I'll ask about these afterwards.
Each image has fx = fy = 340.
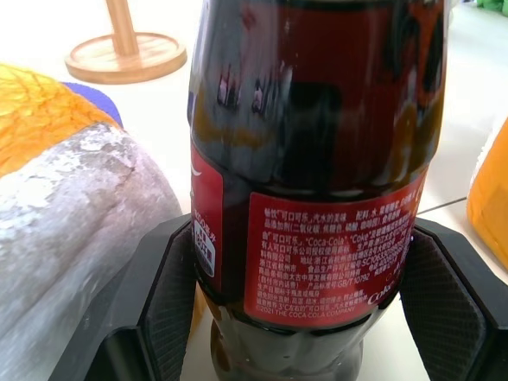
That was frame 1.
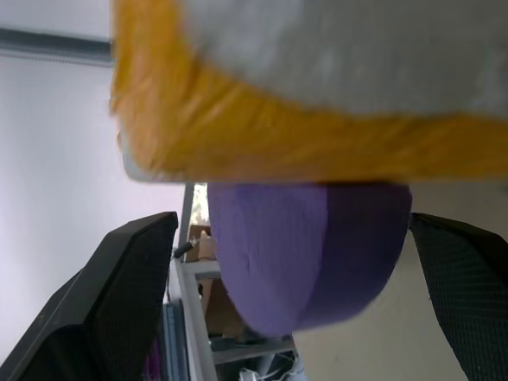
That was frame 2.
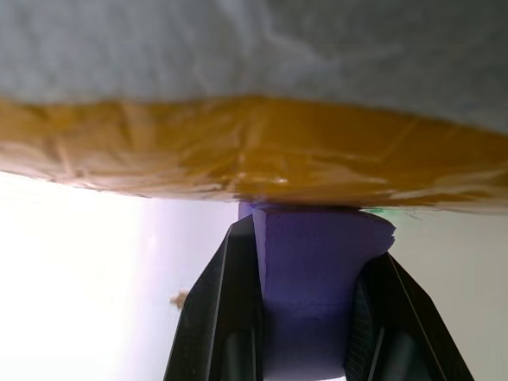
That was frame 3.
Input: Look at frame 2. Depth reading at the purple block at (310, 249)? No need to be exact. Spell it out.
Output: eight centimetres
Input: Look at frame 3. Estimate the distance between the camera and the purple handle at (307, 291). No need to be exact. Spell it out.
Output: seven centimetres
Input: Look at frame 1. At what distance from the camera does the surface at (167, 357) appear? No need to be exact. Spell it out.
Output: seven centimetres
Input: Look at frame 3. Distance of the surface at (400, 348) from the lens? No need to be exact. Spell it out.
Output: six centimetres
